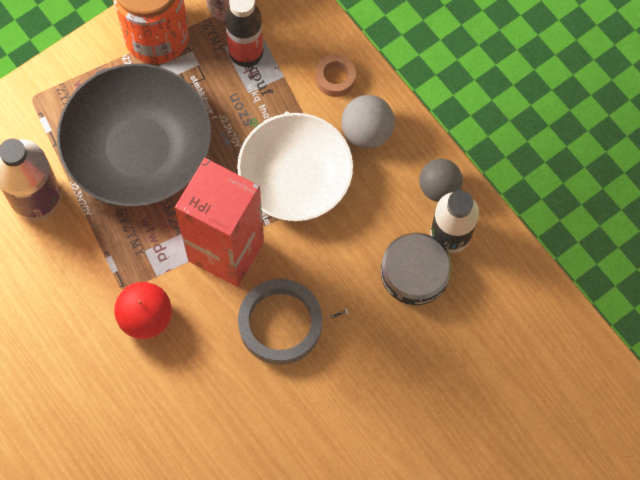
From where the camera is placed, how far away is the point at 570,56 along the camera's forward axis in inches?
110.67

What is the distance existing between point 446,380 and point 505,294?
0.131 metres

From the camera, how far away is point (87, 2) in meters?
2.834

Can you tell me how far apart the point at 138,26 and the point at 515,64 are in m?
1.197

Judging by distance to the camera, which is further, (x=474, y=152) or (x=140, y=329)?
(x=474, y=152)

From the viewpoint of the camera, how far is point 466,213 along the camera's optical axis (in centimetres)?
169.6

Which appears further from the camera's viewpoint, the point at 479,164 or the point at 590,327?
the point at 479,164

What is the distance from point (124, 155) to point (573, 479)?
0.679 m

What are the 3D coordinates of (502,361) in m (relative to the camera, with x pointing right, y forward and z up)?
(0.221, 1.761, -0.147)

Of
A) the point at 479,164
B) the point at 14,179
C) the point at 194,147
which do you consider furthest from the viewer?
the point at 479,164

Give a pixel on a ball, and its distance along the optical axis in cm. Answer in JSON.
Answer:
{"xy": [440, 179], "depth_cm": 177.6}

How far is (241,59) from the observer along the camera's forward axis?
1.855 metres

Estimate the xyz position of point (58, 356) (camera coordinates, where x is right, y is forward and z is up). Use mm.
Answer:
(-315, 1756, -140)

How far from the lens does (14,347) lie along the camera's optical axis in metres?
1.759

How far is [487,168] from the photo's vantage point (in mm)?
2738

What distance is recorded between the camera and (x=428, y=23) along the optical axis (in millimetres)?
2829

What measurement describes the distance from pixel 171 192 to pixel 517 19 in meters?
1.254

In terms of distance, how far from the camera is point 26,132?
1.845 meters
